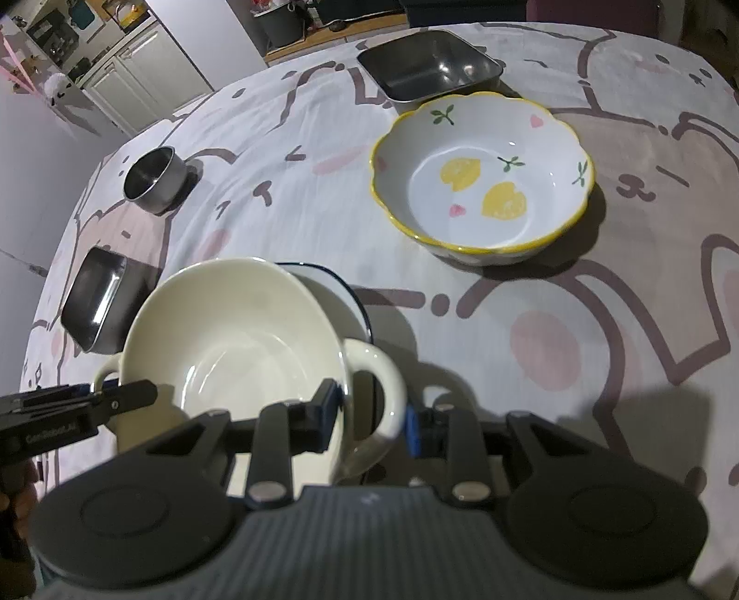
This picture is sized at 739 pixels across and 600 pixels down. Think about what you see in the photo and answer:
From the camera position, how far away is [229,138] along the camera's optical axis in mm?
376

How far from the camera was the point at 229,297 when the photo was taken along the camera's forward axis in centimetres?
19.6

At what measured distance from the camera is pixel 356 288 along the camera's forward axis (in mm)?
240

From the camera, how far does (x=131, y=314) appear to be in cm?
28.8

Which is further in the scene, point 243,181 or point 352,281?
point 243,181

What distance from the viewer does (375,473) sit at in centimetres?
18.6

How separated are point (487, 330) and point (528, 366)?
0.110ft

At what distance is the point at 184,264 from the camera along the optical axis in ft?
0.99

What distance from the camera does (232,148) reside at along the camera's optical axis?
14.29 inches

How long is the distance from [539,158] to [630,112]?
0.504 feet

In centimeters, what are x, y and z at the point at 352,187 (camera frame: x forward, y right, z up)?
(27.7, -1.4, 9.4)

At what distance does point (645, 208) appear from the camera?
0.636 feet

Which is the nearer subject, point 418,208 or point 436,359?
point 436,359

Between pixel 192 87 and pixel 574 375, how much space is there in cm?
256.3

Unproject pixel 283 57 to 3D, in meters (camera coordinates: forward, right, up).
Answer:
(1.639, -0.507, 1.448)

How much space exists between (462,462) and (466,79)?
13.71 inches

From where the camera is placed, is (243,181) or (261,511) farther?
(243,181)

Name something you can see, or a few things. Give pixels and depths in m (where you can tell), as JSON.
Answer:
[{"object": "cream two-handled bowl", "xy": [230, 342], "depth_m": 0.206}, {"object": "square steel container", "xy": [98, 305], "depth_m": 0.333}, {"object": "yellow-rimmed floral bowl", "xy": [480, 180], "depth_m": 0.232}, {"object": "round steel bowl", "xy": [154, 180]}]
